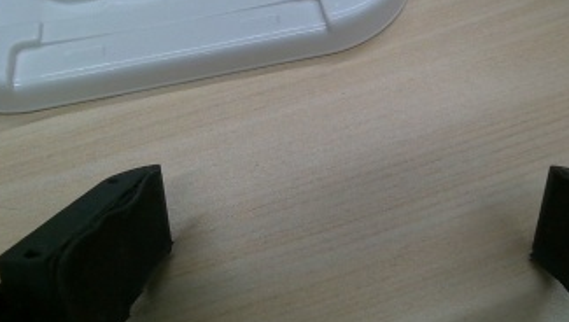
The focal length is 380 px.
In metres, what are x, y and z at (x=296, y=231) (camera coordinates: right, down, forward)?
(0.003, 0.019, 0.101)

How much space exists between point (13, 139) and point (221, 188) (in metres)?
0.067

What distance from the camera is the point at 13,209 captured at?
0.112m

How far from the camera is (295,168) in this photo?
110 millimetres

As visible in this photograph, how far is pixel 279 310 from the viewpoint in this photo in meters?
0.093

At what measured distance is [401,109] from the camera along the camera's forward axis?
0.378ft

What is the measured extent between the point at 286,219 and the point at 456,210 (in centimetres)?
4.6

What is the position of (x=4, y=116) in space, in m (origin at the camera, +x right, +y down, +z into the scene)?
(-0.087, -0.014, 0.126)

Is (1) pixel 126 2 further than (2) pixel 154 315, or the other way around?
(1) pixel 126 2

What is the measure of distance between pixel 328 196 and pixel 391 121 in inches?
1.23

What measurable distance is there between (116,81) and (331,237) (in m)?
0.080

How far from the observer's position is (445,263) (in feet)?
0.309

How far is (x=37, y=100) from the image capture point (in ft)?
0.399

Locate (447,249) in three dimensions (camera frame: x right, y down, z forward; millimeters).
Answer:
(42, 23, 95)

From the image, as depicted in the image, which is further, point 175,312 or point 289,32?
point 289,32

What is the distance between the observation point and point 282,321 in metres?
0.092

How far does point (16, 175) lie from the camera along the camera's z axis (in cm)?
11.6

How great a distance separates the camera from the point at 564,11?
0.419ft

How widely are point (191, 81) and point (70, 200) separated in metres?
0.049

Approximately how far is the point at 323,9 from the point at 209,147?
0.056m

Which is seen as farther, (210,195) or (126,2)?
(126,2)
